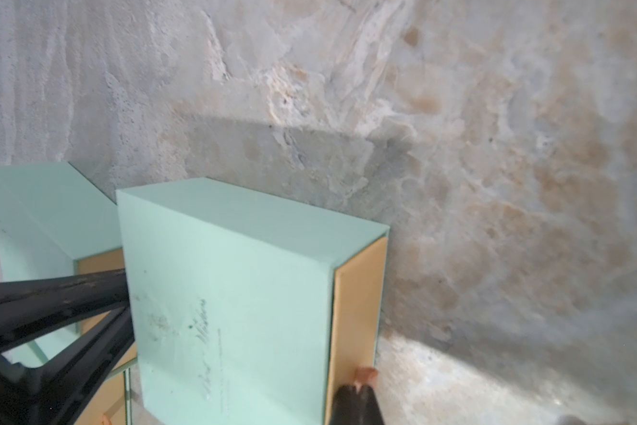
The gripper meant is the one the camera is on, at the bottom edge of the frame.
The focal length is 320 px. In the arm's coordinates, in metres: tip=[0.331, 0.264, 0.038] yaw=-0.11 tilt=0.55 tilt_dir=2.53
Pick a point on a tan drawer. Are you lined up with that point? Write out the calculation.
Tan drawer: at (355, 311)
Where the gripper would land: (395, 358)
Offset right in the picture ≈ -0.003 m
Offset up in the picture ≈ 0.026 m
Picture right, in the arm's axes = (cos(yaw), sin(yaw)) = (cos(-0.11), sin(-0.11)) = (0.994, -0.110)
Picture up, in the arm's axes = (-sin(yaw), cos(yaw)) = (0.110, 0.994)
Move = offset right * picture right + offset up * picture up = -0.003 * (0.994, -0.110) + 0.026 * (0.110, 0.994) = (0.000, 0.026) m
New position = tip + move = (0.331, 0.264) + (0.000, 0.026) = (0.331, 0.290) m
Length of the move = sqrt(0.000^2 + 0.026^2) = 0.026 m
Lined up (within 0.02 m)? 0.026 >= 0.02, so no
